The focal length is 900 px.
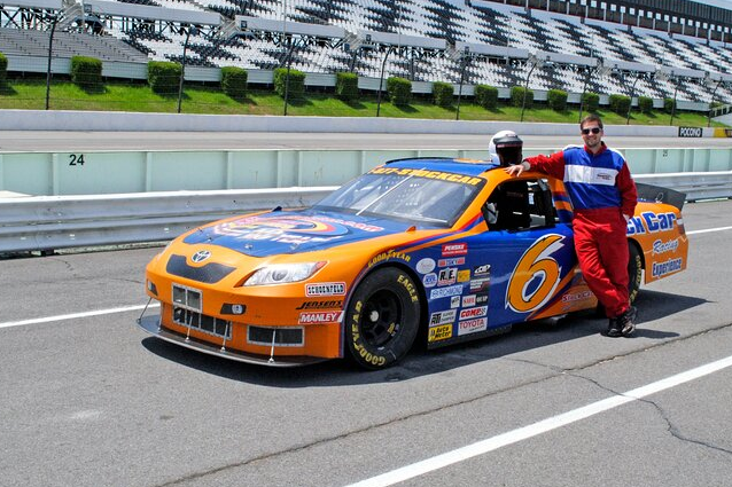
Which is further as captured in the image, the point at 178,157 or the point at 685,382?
the point at 178,157

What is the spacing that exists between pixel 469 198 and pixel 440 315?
3.29 ft

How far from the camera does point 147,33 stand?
154 ft

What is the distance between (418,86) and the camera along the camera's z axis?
5233cm

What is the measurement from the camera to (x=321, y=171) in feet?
52.6

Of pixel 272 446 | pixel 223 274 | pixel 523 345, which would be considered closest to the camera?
pixel 272 446

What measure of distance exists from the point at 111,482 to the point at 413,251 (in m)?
2.73

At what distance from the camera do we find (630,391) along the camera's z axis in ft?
19.2

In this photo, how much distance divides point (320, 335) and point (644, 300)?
4.51m

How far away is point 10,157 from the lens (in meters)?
11.7

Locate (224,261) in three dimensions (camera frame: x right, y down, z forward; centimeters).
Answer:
(-92, 12, 586)

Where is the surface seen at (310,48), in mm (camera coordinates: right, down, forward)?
(-3274, -11481, 52850)

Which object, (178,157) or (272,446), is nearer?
(272,446)

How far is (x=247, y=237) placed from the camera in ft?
20.5

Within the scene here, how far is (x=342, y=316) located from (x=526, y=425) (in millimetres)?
1368

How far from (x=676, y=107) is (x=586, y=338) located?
69.7 metres

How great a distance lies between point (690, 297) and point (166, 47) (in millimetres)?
40405

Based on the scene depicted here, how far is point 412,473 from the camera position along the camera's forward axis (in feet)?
14.2

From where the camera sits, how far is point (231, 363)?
6.11m

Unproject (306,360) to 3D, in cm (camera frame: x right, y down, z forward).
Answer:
(-37, 74, 569)

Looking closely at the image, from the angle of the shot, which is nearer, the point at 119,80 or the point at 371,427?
the point at 371,427

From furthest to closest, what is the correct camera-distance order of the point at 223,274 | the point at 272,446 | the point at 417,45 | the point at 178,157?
the point at 417,45 → the point at 178,157 → the point at 223,274 → the point at 272,446

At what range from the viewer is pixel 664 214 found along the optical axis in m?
8.66
